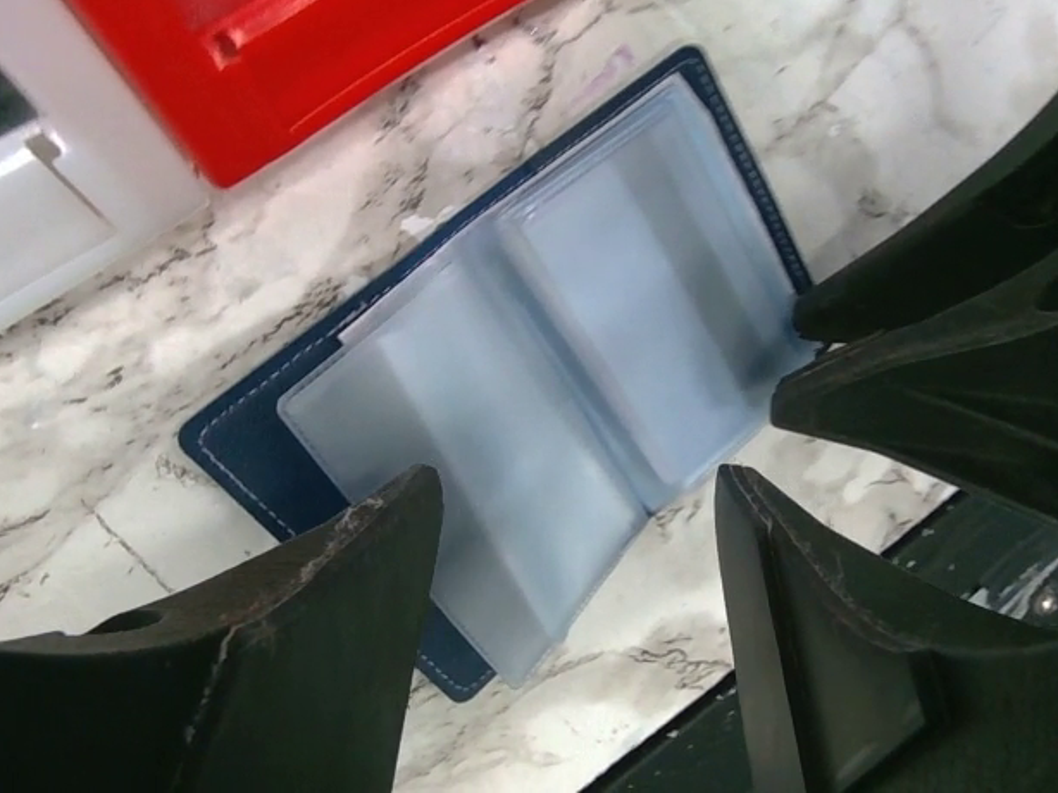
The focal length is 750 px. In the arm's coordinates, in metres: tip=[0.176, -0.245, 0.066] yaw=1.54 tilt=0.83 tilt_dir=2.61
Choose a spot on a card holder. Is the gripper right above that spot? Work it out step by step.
Card holder: at (557, 361)
Spot straight below the gripper: (512, 442)
Error right in the picture ≈ 0.014 m
Error up in the picture ≈ 0.018 m
Picture right, in the arm's axes = (cos(yaw), sin(yaw)) = (cos(1.54), sin(1.54)) = (0.031, 1.000)
Picture up, in the arm's axes = (-sin(yaw), cos(yaw)) = (-1.000, 0.031)
Move = error right × picture right + error up × picture up = 0.014 × (0.031, 1.000) + 0.018 × (-1.000, 0.031) = (-0.018, 0.015) m
Target = tip + move = (0.176, -0.245) + (-0.018, 0.015) = (0.158, -0.230) m
Distance to move = √((-0.018)² + 0.015²) = 0.023 m
Lined up (within 0.02 m)? 0.023 ≥ 0.02, so no
